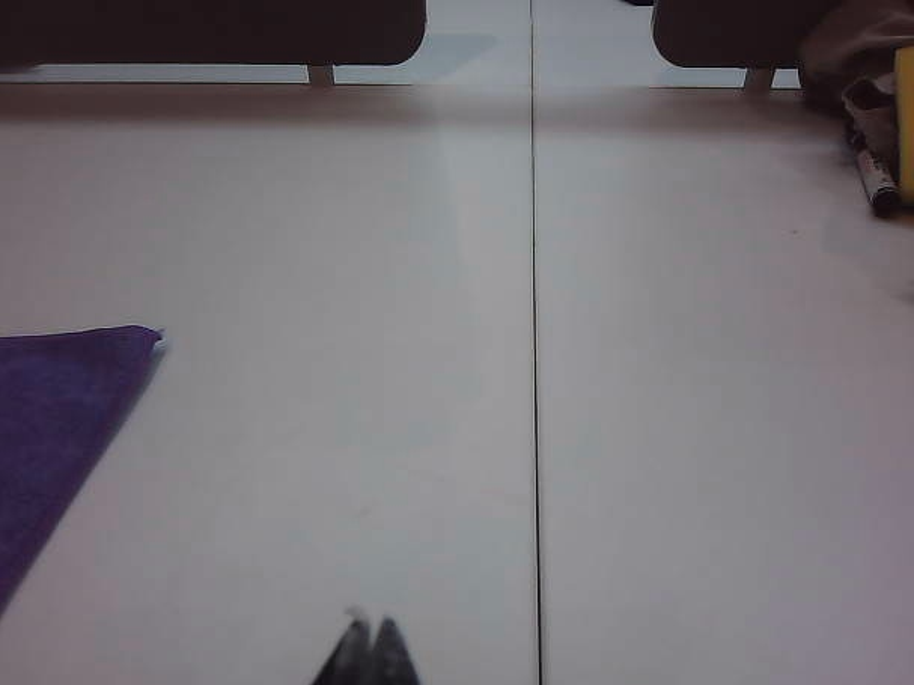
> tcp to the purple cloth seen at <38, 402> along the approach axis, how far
181 mm.
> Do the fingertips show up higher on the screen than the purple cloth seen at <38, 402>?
No.
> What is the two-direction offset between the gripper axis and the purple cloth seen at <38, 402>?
Left 171 mm; down 92 mm.
